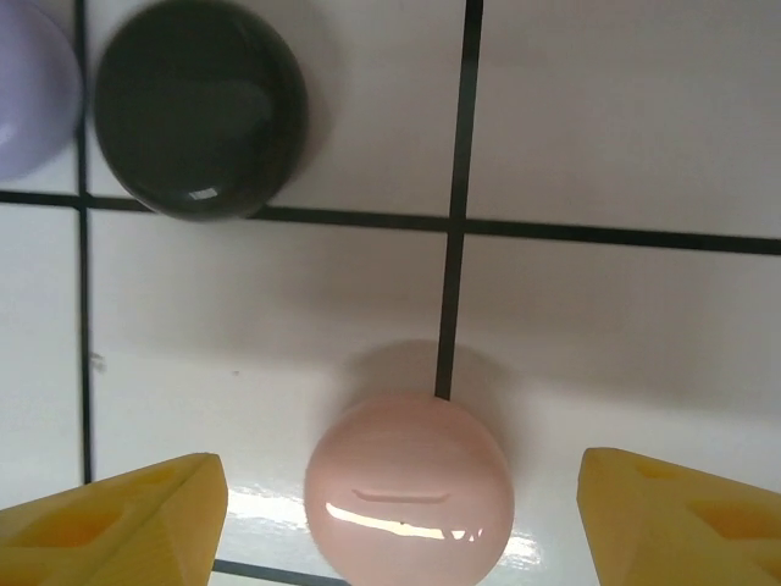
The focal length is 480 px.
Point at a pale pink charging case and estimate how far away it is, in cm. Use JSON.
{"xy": [410, 507], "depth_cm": 10.5}
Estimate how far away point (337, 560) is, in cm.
11.2
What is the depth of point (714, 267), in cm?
11.0
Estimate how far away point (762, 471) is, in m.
0.11
